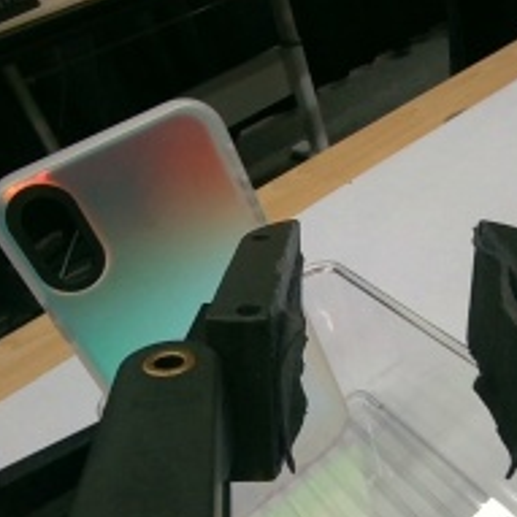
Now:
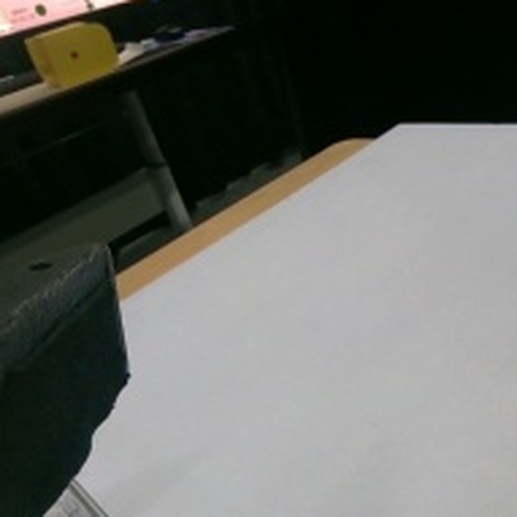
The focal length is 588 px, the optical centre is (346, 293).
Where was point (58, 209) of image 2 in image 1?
[190, 85]
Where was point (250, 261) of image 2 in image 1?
[498, 146]
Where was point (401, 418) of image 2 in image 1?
out of view
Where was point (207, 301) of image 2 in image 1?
[458, 187]
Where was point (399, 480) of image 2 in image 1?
out of view
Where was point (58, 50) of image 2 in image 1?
out of view
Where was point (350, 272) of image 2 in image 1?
out of view
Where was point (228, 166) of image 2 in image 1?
[353, 51]
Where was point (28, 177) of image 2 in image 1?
[164, 48]
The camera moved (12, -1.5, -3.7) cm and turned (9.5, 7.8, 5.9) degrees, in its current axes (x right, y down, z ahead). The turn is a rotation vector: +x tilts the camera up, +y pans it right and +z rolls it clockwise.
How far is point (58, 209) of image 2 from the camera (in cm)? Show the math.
In image 1: (190, 85)
Lens distortion: small
With the camera's turn undone = (190, 85) rotated by (-9.5, -7.8, -5.9) degrees = (93, 203)
Parallax in x = 93 − 58 = 35 px
Pixels from centre = 93 − 346 = -253 px
Depth = (focal length × move right − pixels from centre × move ahead) ÷ parallax = (588 × 12 − (-253) × (-3.7)) ÷ 35 = (7056 − 936.1) ÷ 35 = 6119.9 ÷ 35 = 174.9 cm
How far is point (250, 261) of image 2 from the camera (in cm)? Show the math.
In image 1: (498, 146)
Lens distortion: small
With the camera's turn undone = (498, 146) rotated by (-9.5, -7.8, -5.9) degrees = (402, 239)
Parallax in x = 402 − 250 = 152 px
Pixels from centre = 402 − 346 = 56 px
Depth = (focal length × move right − pixels from centre × move ahead) ÷ parallax = (588 × 12 − 56 × (-3.7)) ÷ 152 = (7056 − (-207.2)) ÷ 152 = 7263.2 ÷ 152 = 47.8 cm
